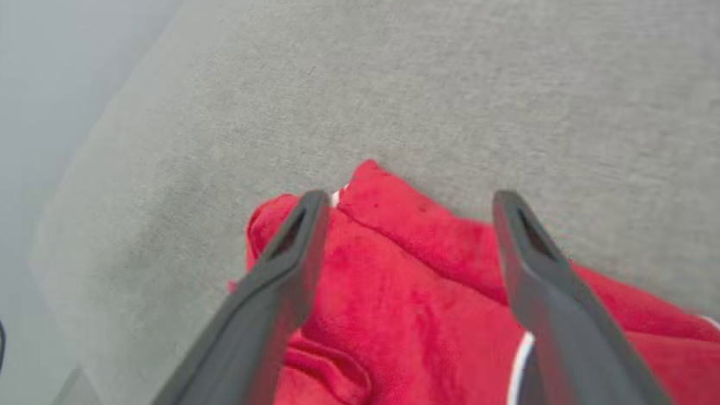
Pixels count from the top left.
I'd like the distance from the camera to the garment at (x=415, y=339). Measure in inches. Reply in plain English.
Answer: From where the picture was taken, the garment at (x=415, y=339) is about 6.2 inches away.
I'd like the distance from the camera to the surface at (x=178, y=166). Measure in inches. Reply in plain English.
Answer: From where the picture was taken, the surface at (x=178, y=166) is about 13.9 inches away.
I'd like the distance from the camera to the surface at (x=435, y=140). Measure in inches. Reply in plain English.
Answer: From where the picture was taken, the surface at (x=435, y=140) is about 8.7 inches away.
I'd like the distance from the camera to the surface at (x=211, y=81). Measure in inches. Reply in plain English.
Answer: From where the picture was taken, the surface at (x=211, y=81) is about 15.6 inches away.
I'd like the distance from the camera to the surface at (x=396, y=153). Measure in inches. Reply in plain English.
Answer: From where the picture was taken, the surface at (x=396, y=153) is about 9.2 inches away.
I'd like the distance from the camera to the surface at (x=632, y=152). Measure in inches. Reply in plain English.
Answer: From where the picture was taken, the surface at (x=632, y=152) is about 6.4 inches away.
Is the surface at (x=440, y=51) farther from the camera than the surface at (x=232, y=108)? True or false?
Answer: false
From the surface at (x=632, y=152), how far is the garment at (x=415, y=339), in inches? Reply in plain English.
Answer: The distance from the surface at (x=632, y=152) to the garment at (x=415, y=339) is 4.6 inches.
